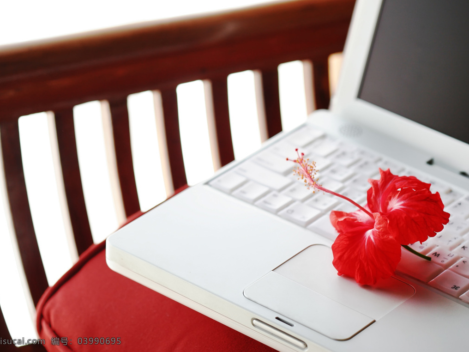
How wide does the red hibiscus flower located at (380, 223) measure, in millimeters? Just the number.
63

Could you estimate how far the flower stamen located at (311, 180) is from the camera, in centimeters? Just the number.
46.5

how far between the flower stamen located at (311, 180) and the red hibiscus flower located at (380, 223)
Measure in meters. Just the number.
0.048

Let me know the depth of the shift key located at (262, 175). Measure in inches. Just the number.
21.4

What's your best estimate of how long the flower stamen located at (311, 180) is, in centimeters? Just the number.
6.1

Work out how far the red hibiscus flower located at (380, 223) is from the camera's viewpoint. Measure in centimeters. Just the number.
44.1

